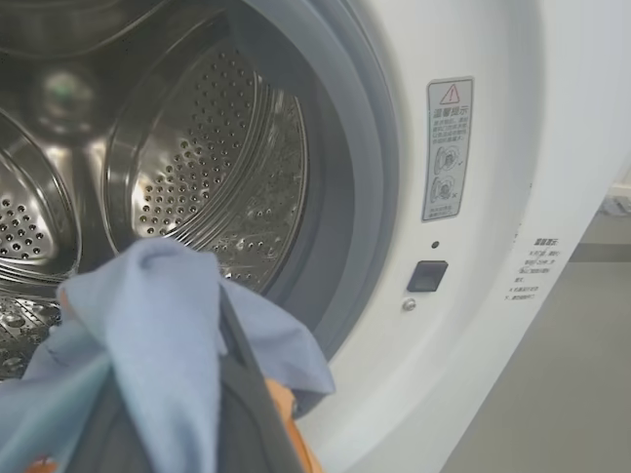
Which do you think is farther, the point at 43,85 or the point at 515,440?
the point at 515,440

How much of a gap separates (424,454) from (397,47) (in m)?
0.320

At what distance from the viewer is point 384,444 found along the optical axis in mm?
376

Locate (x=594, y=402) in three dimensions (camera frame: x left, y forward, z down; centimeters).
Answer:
(-52.6, 108.4, 31.8)

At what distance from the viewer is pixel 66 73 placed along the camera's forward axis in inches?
17.23

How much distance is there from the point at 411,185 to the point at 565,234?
11.5 cm

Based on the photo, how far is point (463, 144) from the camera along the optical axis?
0.277 m

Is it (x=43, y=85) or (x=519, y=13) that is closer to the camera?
(x=519, y=13)

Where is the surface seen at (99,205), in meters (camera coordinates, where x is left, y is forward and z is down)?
(0.253, 0.535, -0.035)

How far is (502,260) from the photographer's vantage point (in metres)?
0.321

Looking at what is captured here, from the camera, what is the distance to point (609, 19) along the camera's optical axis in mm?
252

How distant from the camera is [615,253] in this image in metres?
1.640

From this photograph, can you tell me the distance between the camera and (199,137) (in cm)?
55.6

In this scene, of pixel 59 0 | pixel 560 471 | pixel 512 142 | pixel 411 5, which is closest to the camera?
pixel 411 5

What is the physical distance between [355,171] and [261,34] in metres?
0.083

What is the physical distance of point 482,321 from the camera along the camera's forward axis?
0.345 meters

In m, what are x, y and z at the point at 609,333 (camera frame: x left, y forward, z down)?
(-0.688, 1.348, 0.229)

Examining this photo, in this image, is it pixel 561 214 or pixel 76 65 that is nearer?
pixel 561 214

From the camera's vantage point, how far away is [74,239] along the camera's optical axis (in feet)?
1.790

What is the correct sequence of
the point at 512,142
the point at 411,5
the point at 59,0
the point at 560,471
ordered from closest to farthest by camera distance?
1. the point at 411,5
2. the point at 512,142
3. the point at 59,0
4. the point at 560,471

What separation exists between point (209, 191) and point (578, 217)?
15.67 inches

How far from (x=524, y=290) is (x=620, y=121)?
0.371 feet

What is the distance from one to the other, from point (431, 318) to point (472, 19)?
0.189 m
